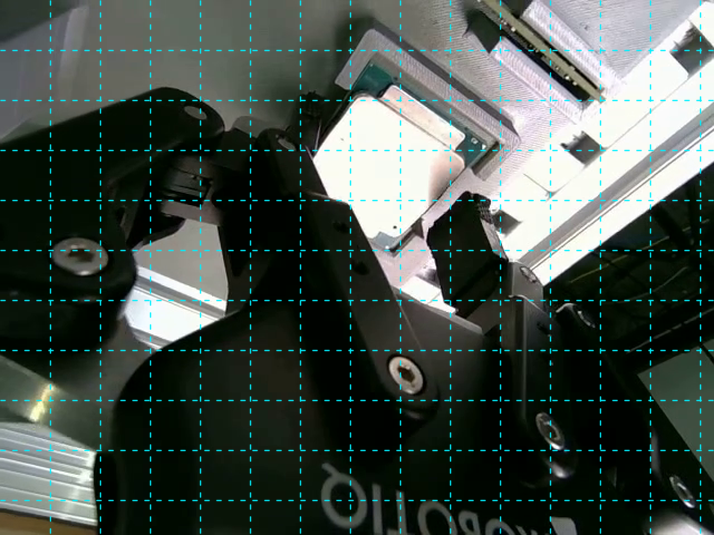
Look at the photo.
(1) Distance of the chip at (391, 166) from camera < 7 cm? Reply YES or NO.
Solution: NO
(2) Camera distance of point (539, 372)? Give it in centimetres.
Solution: ~8.9 cm
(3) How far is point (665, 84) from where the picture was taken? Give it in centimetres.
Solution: ~14.3 cm
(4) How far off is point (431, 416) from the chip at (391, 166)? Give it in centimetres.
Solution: ~9.7 cm
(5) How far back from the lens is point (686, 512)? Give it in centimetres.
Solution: ~8.1 cm
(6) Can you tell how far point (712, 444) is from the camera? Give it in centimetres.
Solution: ~96.3 cm
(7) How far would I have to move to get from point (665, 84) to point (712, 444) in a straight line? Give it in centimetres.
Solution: ~116.1 cm
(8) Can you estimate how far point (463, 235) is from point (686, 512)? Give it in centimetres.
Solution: ~9.1 cm
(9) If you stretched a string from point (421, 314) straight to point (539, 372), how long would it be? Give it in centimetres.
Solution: ~2.6 cm
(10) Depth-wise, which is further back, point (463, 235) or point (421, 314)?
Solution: Point (463, 235)
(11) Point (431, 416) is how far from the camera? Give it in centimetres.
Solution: ~6.8 cm
